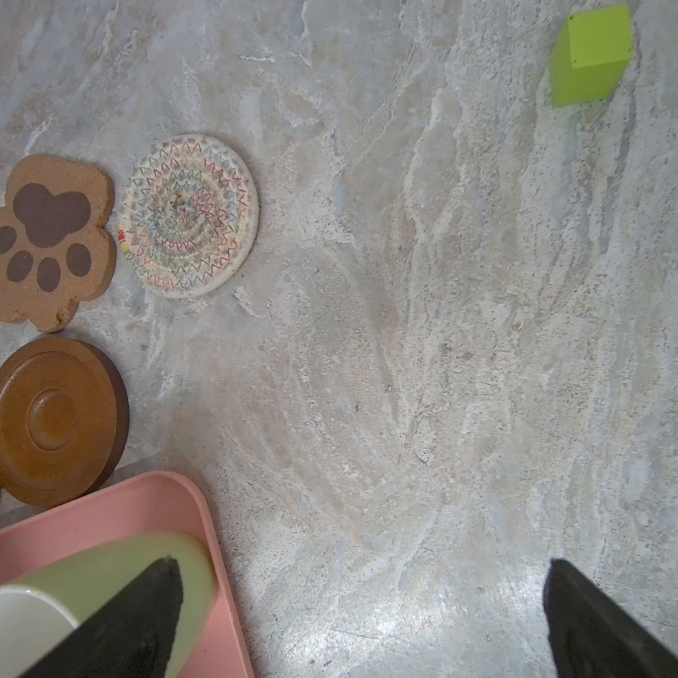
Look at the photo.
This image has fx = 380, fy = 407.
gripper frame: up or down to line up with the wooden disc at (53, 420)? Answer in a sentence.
To aim directly at the wooden disc at (53, 420), the end effector must shift, in its own frame, down.

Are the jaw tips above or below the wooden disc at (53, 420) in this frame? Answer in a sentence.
In the frame, the jaw tips are below the wooden disc at (53, 420).

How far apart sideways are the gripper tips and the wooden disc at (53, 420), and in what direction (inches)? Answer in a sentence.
Laterally, the wooden disc at (53, 420) lies away from the gripper tips by 8.7 inches left.

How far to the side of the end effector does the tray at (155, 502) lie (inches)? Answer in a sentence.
Lining my fingers up with the tray at (155, 502) takes a sideways move of 5.4 inches left.

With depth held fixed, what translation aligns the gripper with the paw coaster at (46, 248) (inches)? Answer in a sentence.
The planar move that aligns the end effector with the paw coaster at (46, 248) is 9.2 inches left and 1.2 inches up.

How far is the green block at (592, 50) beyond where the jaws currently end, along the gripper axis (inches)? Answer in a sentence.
Depth-wise, along the approach, the green block at (592, 50) lies in front of the fingers by 7.5 inches.

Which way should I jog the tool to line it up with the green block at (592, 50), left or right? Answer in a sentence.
For alignment with the green block at (592, 50), the direction of travel is right.

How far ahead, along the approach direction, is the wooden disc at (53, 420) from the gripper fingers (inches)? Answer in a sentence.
In the gripper's forward direction, the gap from the tips to the wooden disc at (53, 420) measures 6.5 inches.

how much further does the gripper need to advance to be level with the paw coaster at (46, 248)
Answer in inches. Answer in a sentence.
The gripper's remaining advance to be level with the paw coaster at (46, 248) is 8.9 inches.

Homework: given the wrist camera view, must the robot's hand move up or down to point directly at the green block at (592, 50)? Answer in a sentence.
To point straight at the green block at (592, 50), the robot's hand shifts in its camera picture up.

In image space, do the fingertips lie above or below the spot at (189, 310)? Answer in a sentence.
In the 2D image, the fingertips are below the spot at (189, 310).

